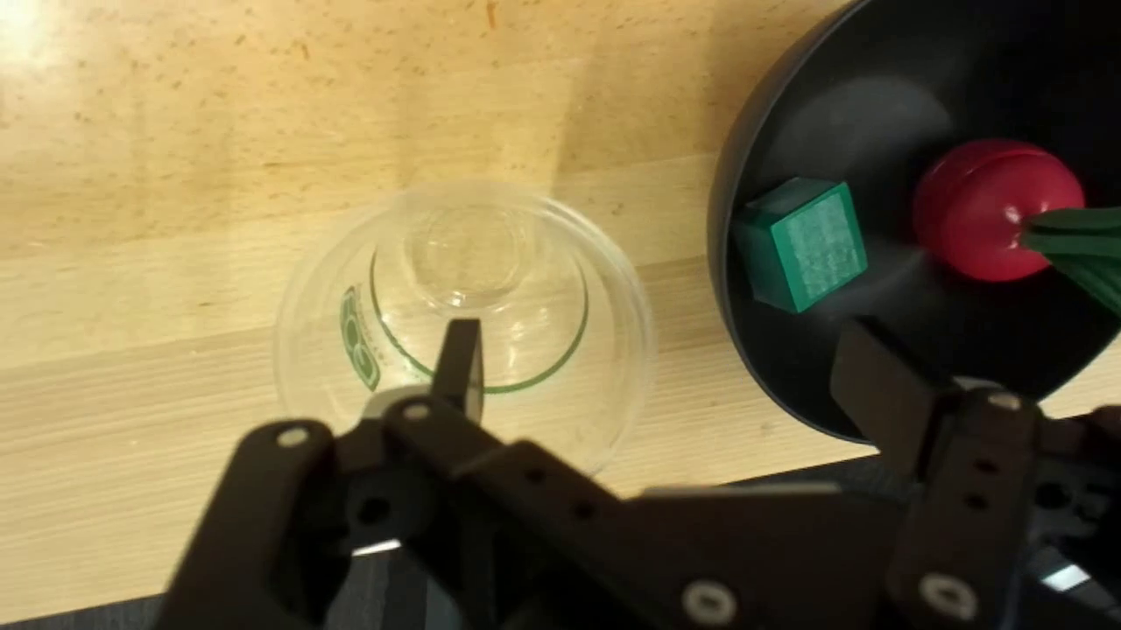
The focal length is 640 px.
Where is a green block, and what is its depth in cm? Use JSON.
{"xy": [815, 244], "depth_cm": 24.6}
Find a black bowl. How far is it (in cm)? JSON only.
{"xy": [789, 393], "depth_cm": 23.9}
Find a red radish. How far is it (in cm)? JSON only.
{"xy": [998, 210], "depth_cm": 23.4}
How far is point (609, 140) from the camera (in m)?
0.25
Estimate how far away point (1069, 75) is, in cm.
23.2
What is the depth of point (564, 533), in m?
0.08
